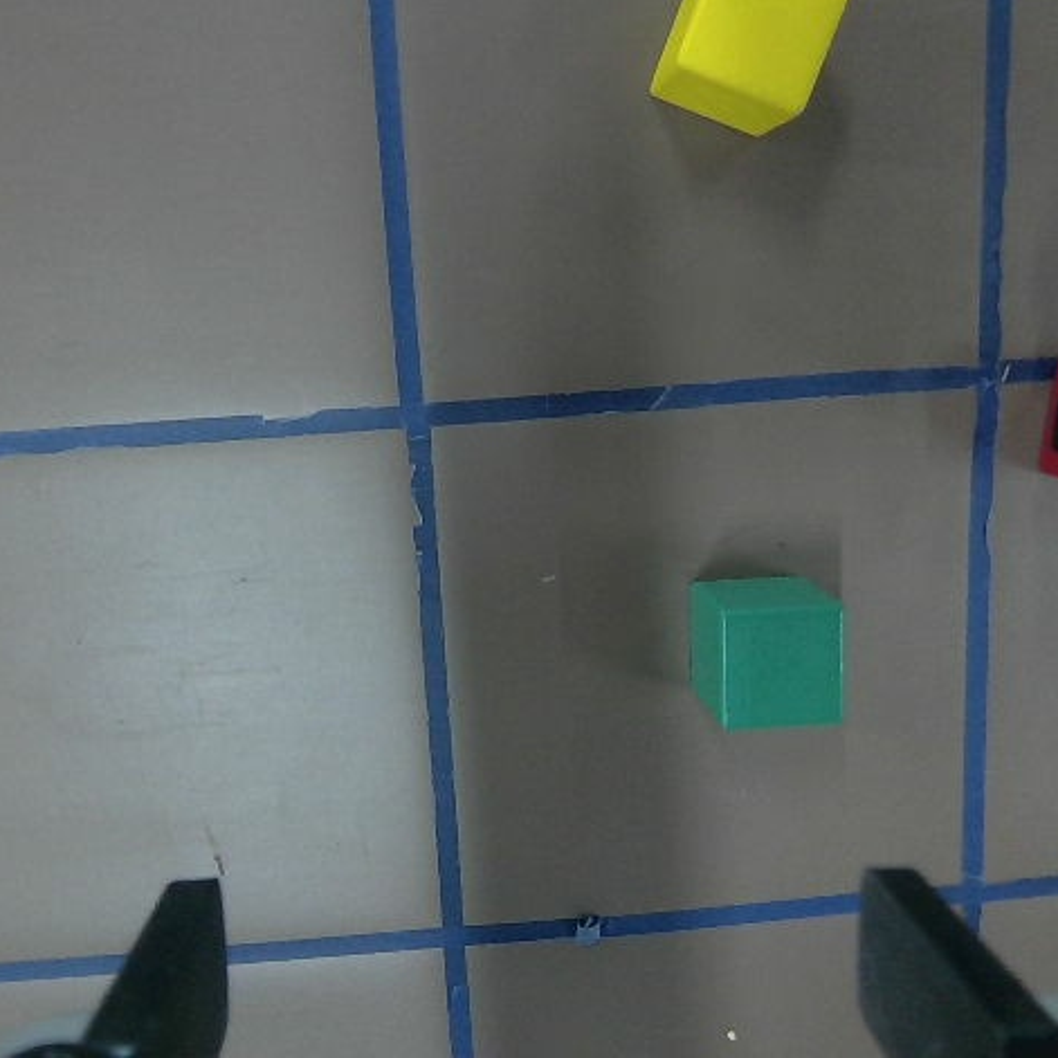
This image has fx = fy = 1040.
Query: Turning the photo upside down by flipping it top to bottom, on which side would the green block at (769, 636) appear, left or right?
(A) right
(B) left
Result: (A) right
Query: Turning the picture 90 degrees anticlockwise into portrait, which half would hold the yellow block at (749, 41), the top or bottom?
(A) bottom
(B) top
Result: (B) top
